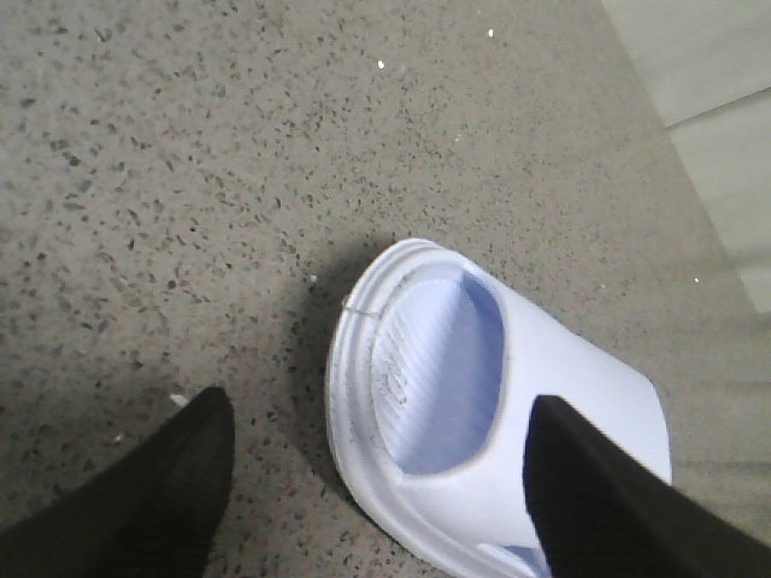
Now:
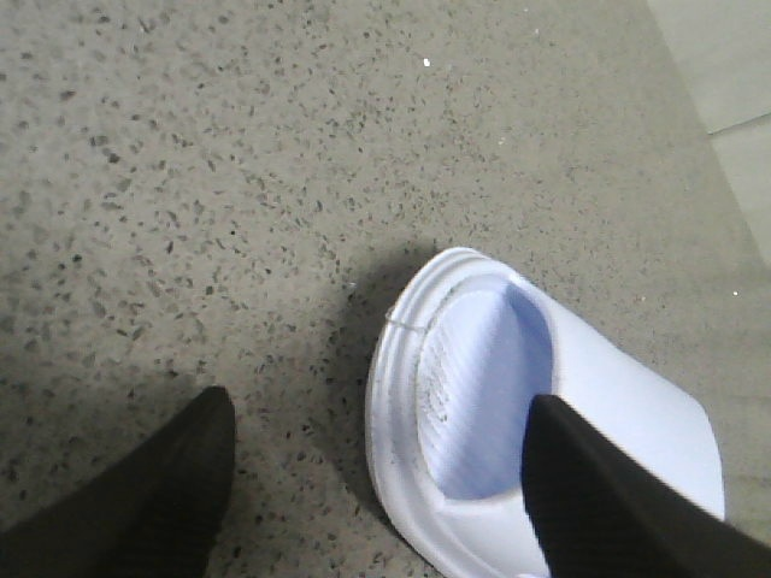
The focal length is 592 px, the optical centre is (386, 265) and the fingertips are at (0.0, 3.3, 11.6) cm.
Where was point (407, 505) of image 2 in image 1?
[367, 480]
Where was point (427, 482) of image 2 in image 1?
[384, 458]
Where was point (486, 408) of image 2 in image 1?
[445, 391]
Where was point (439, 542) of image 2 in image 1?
[398, 515]
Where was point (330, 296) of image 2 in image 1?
[291, 289]
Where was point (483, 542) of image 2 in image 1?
[440, 513]
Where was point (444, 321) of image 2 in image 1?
[399, 308]
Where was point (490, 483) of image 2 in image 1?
[447, 458]
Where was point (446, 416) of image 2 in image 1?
[405, 398]
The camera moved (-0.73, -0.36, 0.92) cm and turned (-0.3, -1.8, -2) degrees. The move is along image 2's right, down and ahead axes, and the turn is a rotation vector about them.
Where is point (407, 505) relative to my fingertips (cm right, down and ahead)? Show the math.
In image 1: (367, 480)
Lens distortion: small
Corrected for the turn = (367, 480) rotated by (0.3, 1.8, 2) degrees = (378, 476)
Disparity in x = 378 − 407 = -29 px
Pixels from centre = 378 − 386 = -8 px
Depth = (focal length × move right − pixels from centre × move ahead) ÷ disparity = (592 × (-0.73) − (-8) × 0.92) ÷ (-29) = (-432.16 − (-7.36)) ÷ (-29) = -424.8 ÷ (-29) = 14.6 cm
Right of the camera = (x − centre x) × depth ÷ focal length = (407 − 386) × 14.6 ÷ 592 = 0.5 cm
Down from the camera = (y − centre y) × depth ÷ focal length = (505 − 265) × 14.6 ÷ 592 = 5.9 cm
Offset = (right, down, depth) − fingertips = (0.5, 5.9, 14.6) − (0.0, 3.3, 11.6) = (0.5, 2.6, 3.0) cm
Would closing now pinch that exact spot? no
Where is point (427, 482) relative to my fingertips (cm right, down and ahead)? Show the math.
In image 1: (384, 458)
Lens distortion: small
Corrected for the turn = (384, 458) rotated by (0.3, 1.8, 2) degrees = (396, 455)
Disparity in x = 396 − 427 = -31 px
Pixels from centre = 396 − 386 = 10 px
Depth = (focal length × move right − pixels from centre × move ahead) ÷ disparity = (592 × (-0.73) − 10 × 0.92) ÷ (-31) = (-432.16 − 9.2) ÷ (-31) = -441.36 ÷ (-31) = 14.2 cm
Right of the camera = (x − centre x) × depth ÷ focal length = (427 − 386) × 14.2 ÷ 592 = 1.0 cm
Down from the camera = (y − centre y) × depth ÷ focal length = (482 − 265) × 14.2 ÷ 592 = 5.2 cm
Offset = (right, down, depth) − fingertips = (1.0, 5.2, 14.2) − (0.0, 3.3, 11.6) = (1.0, 1.9, 2.6) cm
Would closing now pinch that exact spot? no
